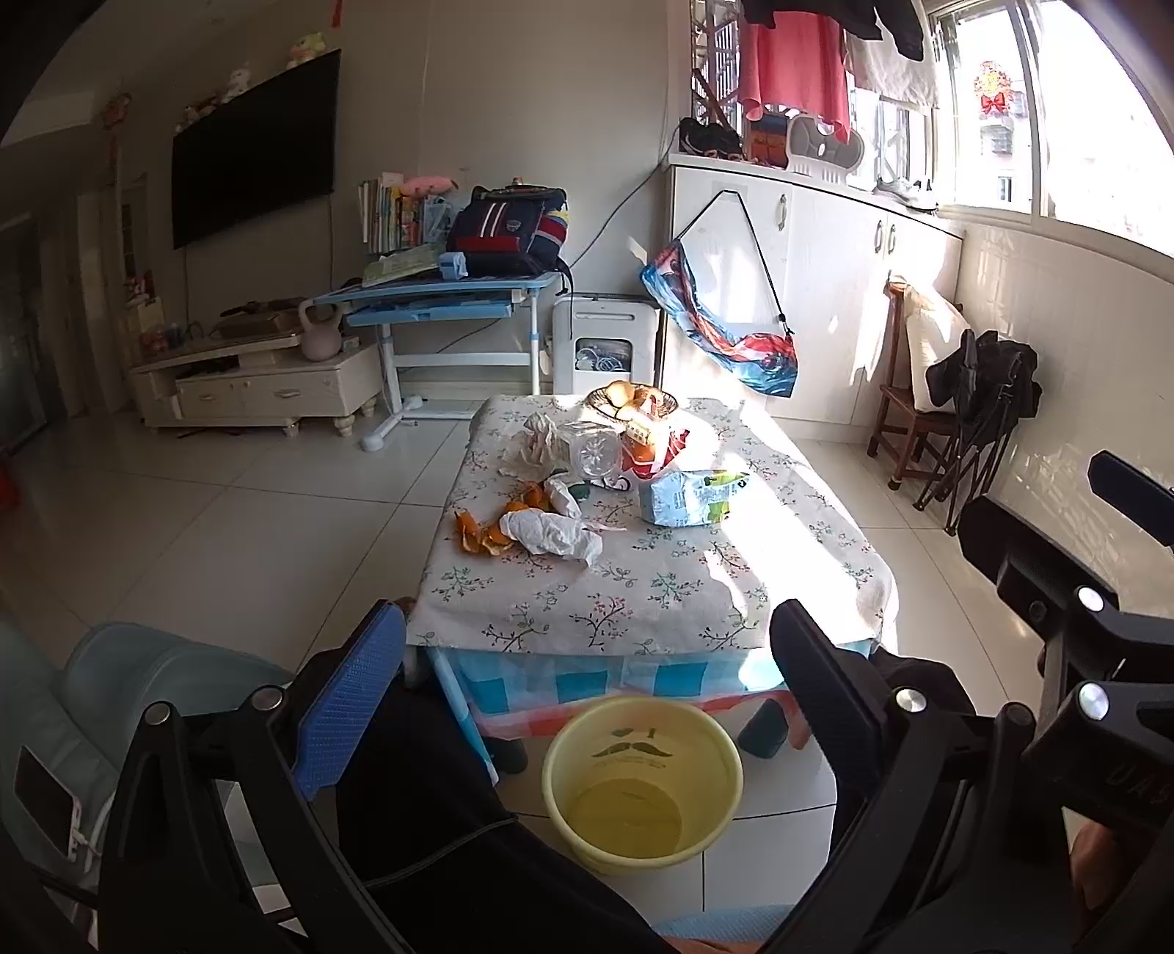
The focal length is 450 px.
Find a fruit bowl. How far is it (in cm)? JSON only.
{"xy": [632, 401], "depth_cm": 75.6}
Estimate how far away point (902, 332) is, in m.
1.32
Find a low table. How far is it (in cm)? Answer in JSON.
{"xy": [661, 588], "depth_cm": 41.6}
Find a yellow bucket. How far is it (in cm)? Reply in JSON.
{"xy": [643, 786], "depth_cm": 58.4}
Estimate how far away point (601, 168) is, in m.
1.39
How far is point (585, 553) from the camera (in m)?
0.43
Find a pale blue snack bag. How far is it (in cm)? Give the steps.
Position in the image: (687, 500)
Edge pixels: (693, 470), (693, 526)
Size in pixels = 526 - 470 = 56 px
Actual size ≈ 6.2 cm
Distance from the camera = focal length · actual size / size in pixels = 450 · 6.2 / 56 = 49.8 cm
